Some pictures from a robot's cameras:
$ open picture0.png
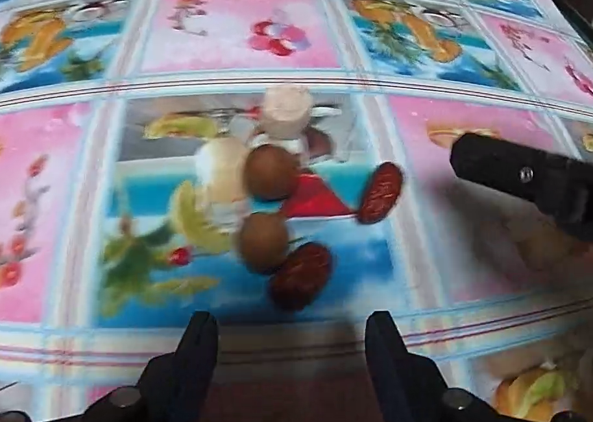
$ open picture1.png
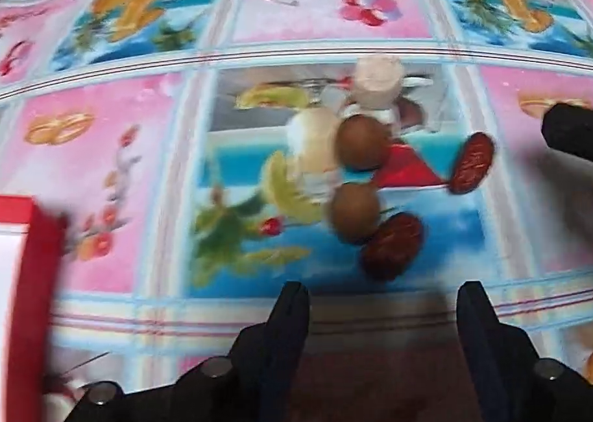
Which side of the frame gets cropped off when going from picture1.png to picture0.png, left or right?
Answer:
left
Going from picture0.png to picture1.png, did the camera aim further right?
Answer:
no
